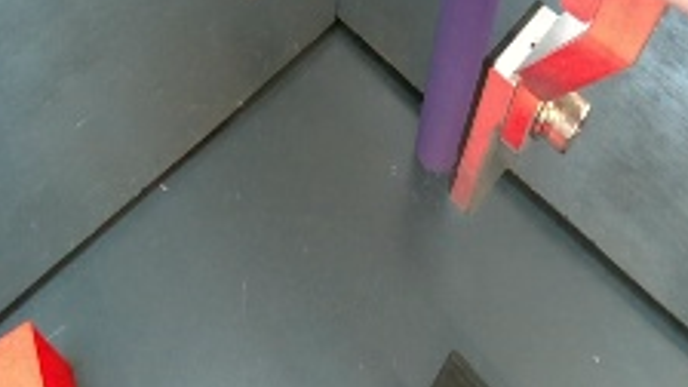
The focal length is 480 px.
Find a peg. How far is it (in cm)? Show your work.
Pixel: (468, 38)
Endpoints: (438, 25), (490, 34)
Span in the image = sqrt((490 - 438)^2 + (34 - 25)^2) = 53 px
Physical span: about 2.9 cm
Distance from the camera = focal length * physical span / span in the image = 480 * 2.9 / 53 = 26.3 cm
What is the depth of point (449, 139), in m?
0.33
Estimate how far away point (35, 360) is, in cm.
23.9
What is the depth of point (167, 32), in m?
0.34
